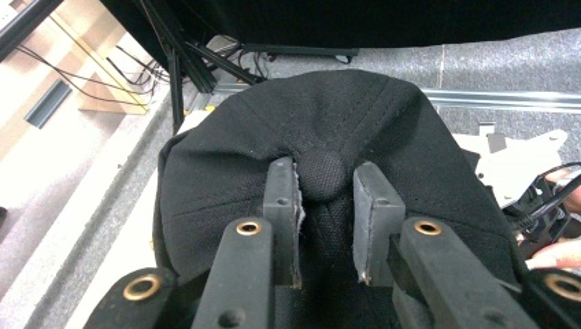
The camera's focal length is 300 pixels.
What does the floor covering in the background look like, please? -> It looks like grey, speckled carpet.
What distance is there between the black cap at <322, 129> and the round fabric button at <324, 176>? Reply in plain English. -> The black cap at <322, 129> and the round fabric button at <324, 176> are 2.8cm apart.
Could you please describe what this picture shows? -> A gripper with two grey jaws is positioned around the fabric button on top of a black cap, with grey carpet, cables and a dark cloth in the background.
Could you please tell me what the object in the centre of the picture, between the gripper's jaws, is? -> It is a black cap, with the round button on its top between the jaws.
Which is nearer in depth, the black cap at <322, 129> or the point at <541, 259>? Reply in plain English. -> Checking the black cap at <322, 129> against the point at <541, 259>, the one with less depth is the black cap at <322, 129>.
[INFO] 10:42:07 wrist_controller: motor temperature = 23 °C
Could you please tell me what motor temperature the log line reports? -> The log line reports a motor temperature of 23 °C.
